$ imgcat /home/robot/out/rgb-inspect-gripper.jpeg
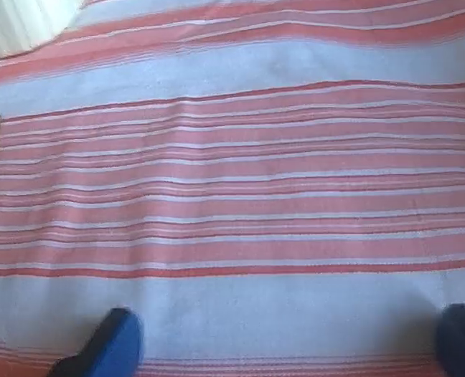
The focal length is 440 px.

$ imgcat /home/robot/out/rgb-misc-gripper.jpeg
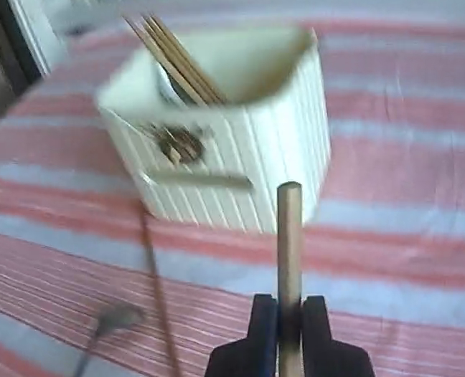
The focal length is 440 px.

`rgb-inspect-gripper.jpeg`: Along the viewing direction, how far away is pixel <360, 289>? 12.0 cm
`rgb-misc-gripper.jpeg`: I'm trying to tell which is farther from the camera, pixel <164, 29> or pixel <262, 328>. pixel <164, 29>
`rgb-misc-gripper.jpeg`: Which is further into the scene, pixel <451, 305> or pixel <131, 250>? pixel <131, 250>
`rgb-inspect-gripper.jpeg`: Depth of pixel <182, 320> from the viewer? 12.3 cm
